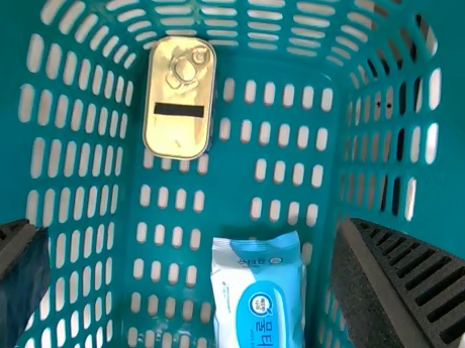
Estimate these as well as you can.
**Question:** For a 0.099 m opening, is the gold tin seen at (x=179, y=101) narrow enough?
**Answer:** yep

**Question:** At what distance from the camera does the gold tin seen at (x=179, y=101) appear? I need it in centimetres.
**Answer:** 33.2 cm

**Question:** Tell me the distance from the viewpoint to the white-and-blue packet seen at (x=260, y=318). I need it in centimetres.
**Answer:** 33.4 cm

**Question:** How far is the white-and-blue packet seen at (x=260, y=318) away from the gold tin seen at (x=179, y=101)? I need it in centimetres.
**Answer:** 19.6 cm

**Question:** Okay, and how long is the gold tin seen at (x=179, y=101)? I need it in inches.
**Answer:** 4.0 in

